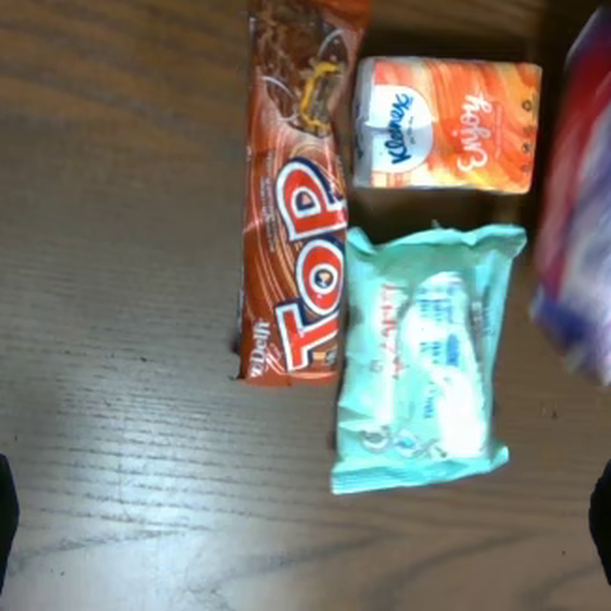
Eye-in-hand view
1. Should you shift left or right to be lined up with the orange Kleenex pack located at [443, 111]?
Right
2. Do we move right or left to line up with the mint-green tissue pack located at [428, 282]?
Right
3. 0.34 meters forward along the gripper axis — would that still leave it short of the mint-green tissue pack located at [428, 282]?
Nope
4. tcp to the orange Kleenex pack located at [443, 111] along the approach axis, how far
0.176 meters
